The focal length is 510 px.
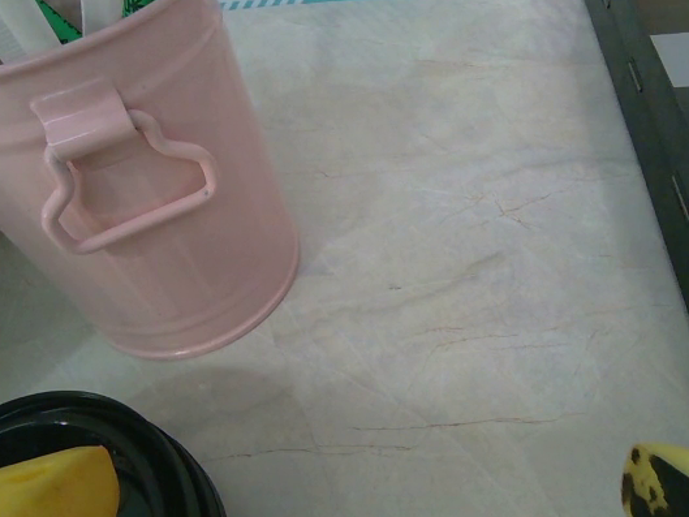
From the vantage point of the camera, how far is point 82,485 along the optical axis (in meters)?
0.083

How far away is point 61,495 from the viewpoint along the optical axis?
0.256 feet

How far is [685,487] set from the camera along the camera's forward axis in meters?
0.072

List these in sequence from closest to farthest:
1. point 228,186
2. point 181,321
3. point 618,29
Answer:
point 228,186, point 181,321, point 618,29

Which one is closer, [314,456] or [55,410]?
[55,410]

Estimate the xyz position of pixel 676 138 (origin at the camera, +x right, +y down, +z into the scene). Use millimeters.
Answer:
(120, -43, 182)

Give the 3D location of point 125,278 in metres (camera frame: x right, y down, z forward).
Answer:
(-0.067, 0.006, 0.158)

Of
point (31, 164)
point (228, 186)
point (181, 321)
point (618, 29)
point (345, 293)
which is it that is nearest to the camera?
point (31, 164)

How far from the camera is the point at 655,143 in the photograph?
201mm

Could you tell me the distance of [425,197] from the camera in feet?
0.756

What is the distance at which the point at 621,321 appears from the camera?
0.175 meters

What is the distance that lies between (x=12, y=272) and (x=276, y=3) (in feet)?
0.990

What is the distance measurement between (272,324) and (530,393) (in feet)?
0.317

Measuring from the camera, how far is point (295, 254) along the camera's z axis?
21.1cm

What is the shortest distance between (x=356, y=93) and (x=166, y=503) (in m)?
0.240

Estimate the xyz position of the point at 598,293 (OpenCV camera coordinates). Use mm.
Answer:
(93, 13, 183)

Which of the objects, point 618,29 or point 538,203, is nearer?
point 538,203

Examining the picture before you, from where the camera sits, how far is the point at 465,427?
159 mm

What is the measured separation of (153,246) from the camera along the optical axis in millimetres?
151

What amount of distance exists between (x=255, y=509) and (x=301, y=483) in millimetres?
15

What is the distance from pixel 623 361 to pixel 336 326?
3.92 inches

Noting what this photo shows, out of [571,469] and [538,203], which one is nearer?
[571,469]

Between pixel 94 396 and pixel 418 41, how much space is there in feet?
0.919
